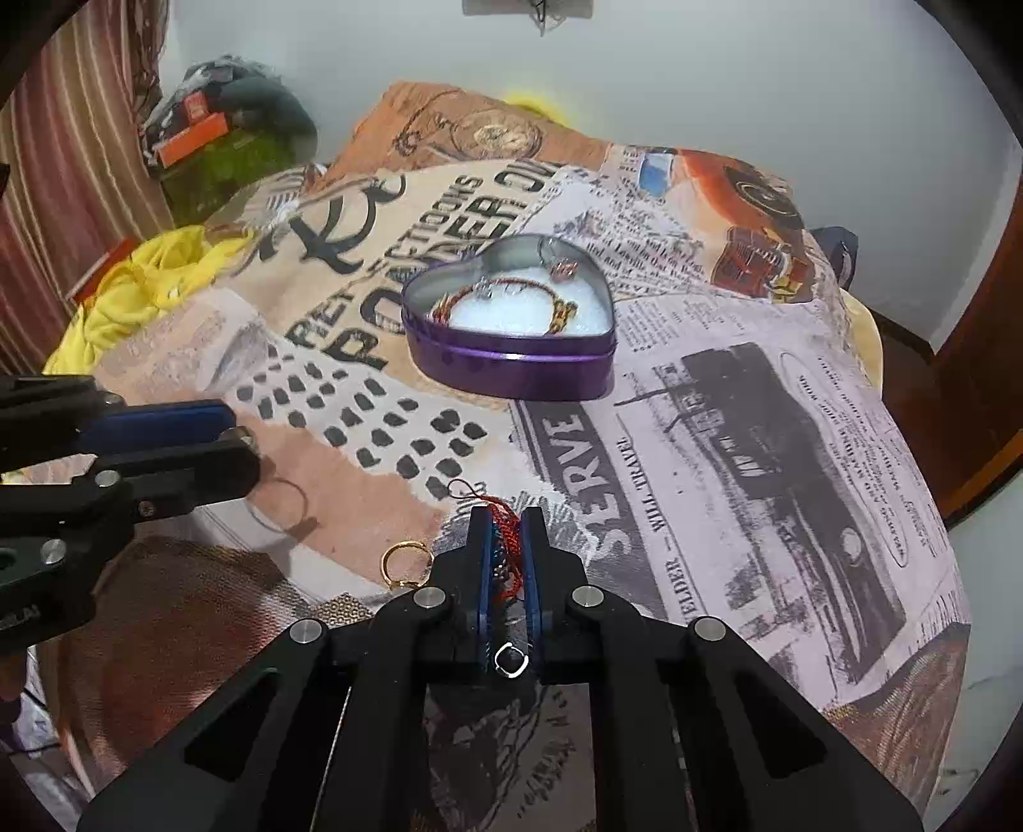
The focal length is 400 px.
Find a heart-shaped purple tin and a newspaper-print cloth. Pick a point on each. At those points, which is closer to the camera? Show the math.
Heart-shaped purple tin: at (541, 368), depth: about 15.8 cm
Newspaper-print cloth: at (743, 480), depth: about 13.3 cm
Compare the depths: 13.3 < 15.8
Closer to the camera: newspaper-print cloth
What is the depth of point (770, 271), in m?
0.275
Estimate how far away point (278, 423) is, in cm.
15.3
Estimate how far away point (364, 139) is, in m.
0.476
